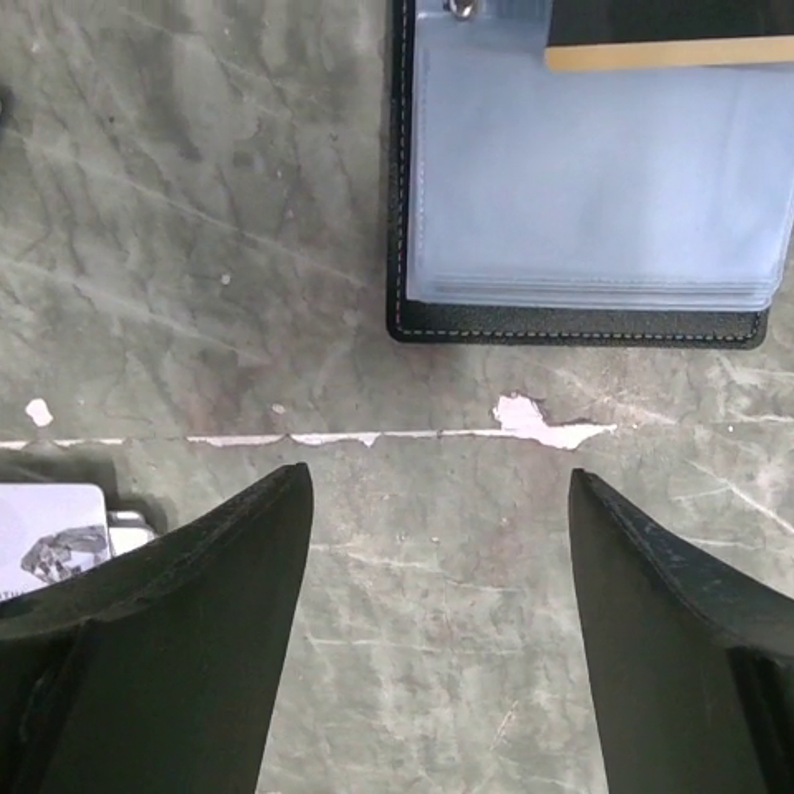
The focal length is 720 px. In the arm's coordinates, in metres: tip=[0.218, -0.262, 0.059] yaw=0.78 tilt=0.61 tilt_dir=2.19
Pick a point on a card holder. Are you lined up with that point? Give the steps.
Card holder: at (612, 252)
Going straight down, the gripper lands at: (426, 413)
Gap right in the image ≈ 0.046 m
Gap up in the image ≈ 0.046 m
Image right, in the arm's axes = (cos(yaw), sin(yaw)) = (cos(0.78), sin(0.78)) = (0.711, 0.703)
Image up, in the arm's axes = (-sin(yaw), cos(yaw)) = (-0.703, 0.711)
Move = gap right × image right + gap up × image up = 0.046 × (0.711, 0.703) + 0.046 × (-0.703, 0.711) = (0.000, 0.065) m
Goal = tip + move = (0.218, -0.262) + (0.000, 0.065) = (0.218, -0.197) m
Length of the move = √(0.000² + 0.065²) = 0.065 m
Lined up (within 0.02 m)? 0.065 ≥ 0.02, so no
